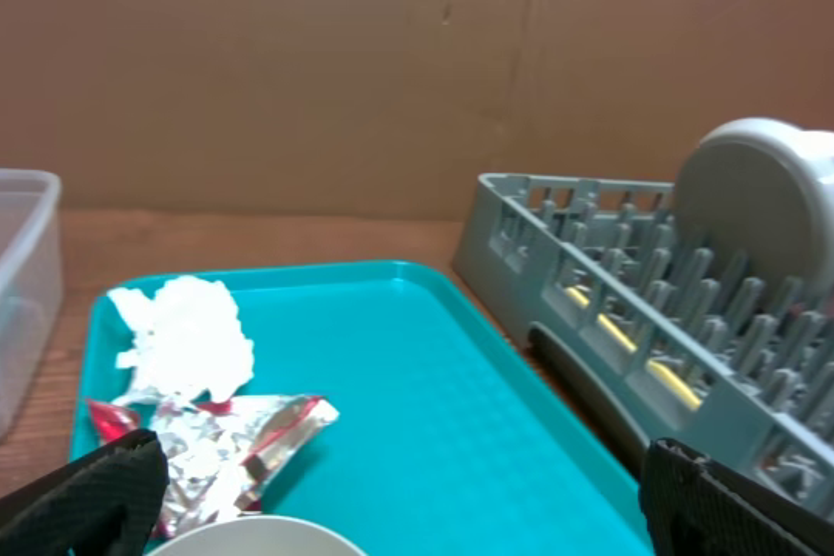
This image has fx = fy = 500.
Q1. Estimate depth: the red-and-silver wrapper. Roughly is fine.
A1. 0.26 m

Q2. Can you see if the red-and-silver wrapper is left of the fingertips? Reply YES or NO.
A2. YES

